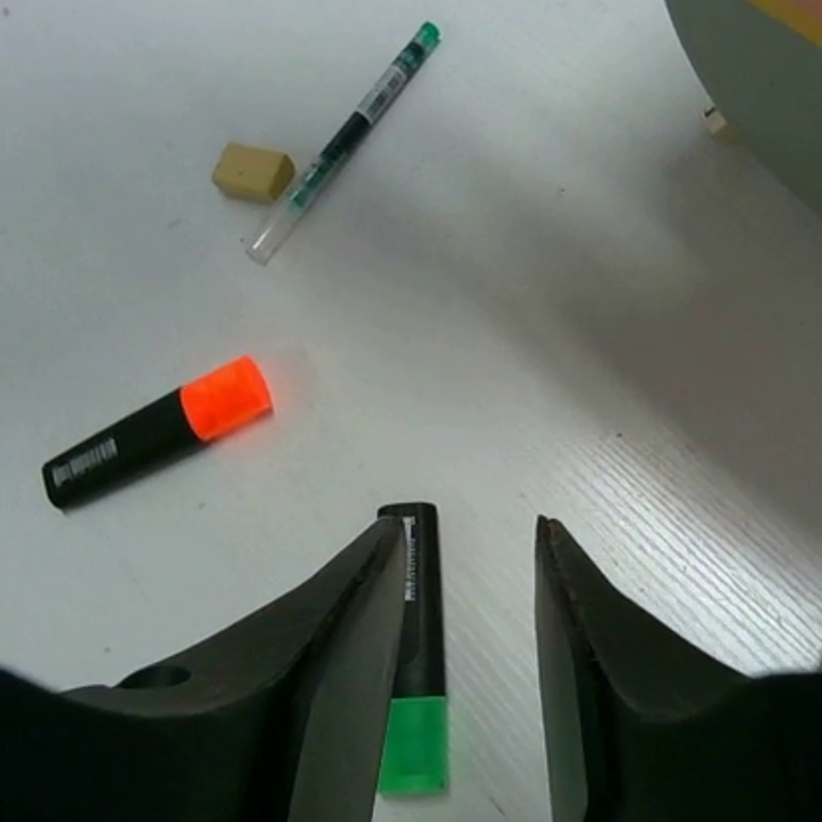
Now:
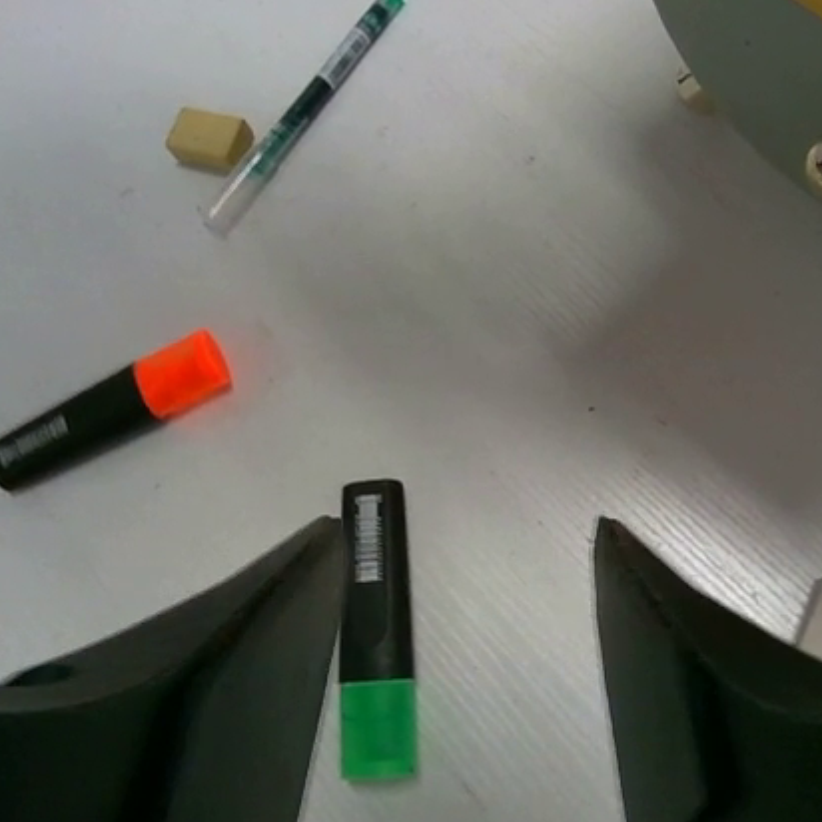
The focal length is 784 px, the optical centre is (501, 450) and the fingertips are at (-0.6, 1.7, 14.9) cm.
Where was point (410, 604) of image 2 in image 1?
[442, 622]
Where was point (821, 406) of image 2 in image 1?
out of view
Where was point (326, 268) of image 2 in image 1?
[363, 296]
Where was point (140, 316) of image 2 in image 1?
[186, 342]
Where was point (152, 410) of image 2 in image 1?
[197, 433]
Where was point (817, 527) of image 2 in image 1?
out of view
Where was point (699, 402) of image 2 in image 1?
[725, 428]
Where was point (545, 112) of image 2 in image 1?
[575, 144]
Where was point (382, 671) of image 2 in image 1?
[414, 688]
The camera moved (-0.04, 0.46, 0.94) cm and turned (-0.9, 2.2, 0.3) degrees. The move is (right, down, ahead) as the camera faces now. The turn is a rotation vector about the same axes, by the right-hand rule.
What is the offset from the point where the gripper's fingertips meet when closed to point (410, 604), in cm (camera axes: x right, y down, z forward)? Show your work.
Same point in image 1: (442, 622)
Lens distortion: small
Corrected for the turn = (442, 622) rotated by (0.9, -2.2, -0.3) degrees = (413, 610)
Shift in y = 610 - 604 = 6 px, too small to triangulate
Depth by eye ≈ 28.6 cm
Right of the camera = (x - centre x) · depth / focal length = (410 - 501) · 28.6 / 784 = -3.3 cm
Down from the camera = (y - centre y) · depth / focal length = (604 - 450) · 28.6 / 784 = 5.6 cm
From the fingertips = (right, down, depth) - fingertips = (-3.3, 5.6, 28.6) - (-0.6, 1.7, 14.9) = (-2.7, 3.9, 13.7) cm
Between the fingers? no
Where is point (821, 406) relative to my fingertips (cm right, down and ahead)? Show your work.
Same point in image 1: out of view, so can't triangulate
Depth by eye ≈ 28.7 cm
Right of the camera = (x - centre x) · depth / focal length = (821 - 501) · 28.7 / 784 = 11.7 cm
Down from the camera = (y - centre y) · depth / focal length = (406 - 450) · 28.7 / 784 = -1.6 cm
From the fingertips = (right, down, depth) - fingertips = (11.7, -1.6, 28.7) - (-0.6, 1.7, 14.9) = (12.3, -3.3, 13.8) cm
Between the fingers? no
